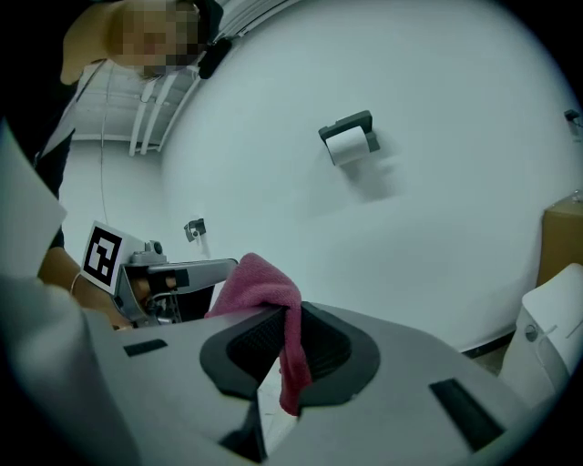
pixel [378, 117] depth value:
344 millimeters
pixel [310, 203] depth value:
523 millimeters
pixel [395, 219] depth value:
387 millimeters
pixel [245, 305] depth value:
98 millimeters
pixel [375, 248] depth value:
431 millimeters
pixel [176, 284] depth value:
122 millimeters
